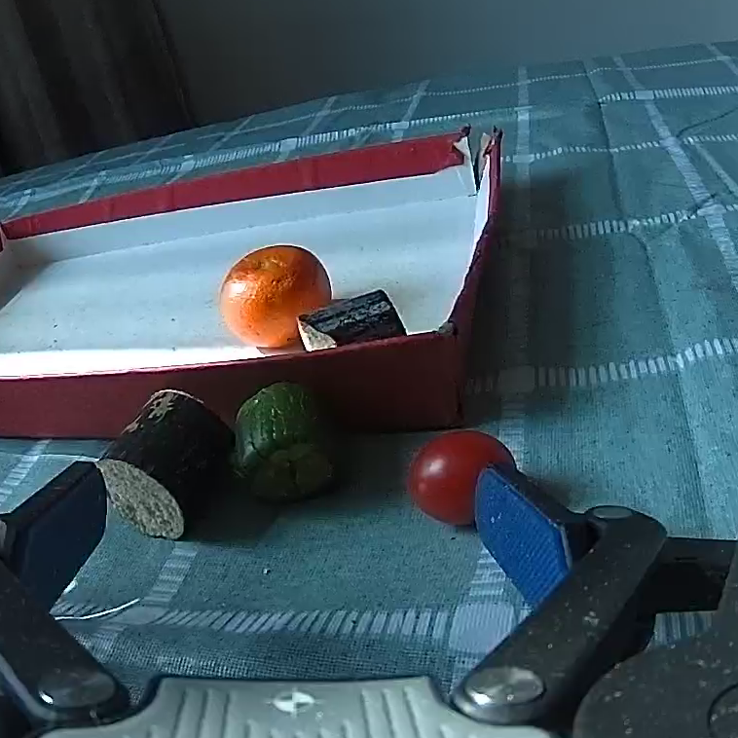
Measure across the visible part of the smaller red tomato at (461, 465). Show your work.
Actual size: about 2.5 cm
Edges: (426, 512), (485, 434)
Size in pixels = sqrt((485 - 426)^2 + (512 - 434)^2) = 98 px
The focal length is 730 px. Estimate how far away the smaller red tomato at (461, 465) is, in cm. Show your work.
Distance = focal length * actual size / size in pixels = 730 * 2.5 / 98 = 18.6 cm
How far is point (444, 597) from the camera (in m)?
0.159
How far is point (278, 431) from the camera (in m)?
0.203
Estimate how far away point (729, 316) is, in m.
0.219
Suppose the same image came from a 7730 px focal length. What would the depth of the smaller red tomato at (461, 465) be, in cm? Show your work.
Distance = focal length * actual size / size in pixels = 7730 * 2.5 / 98 = 197.2 cm
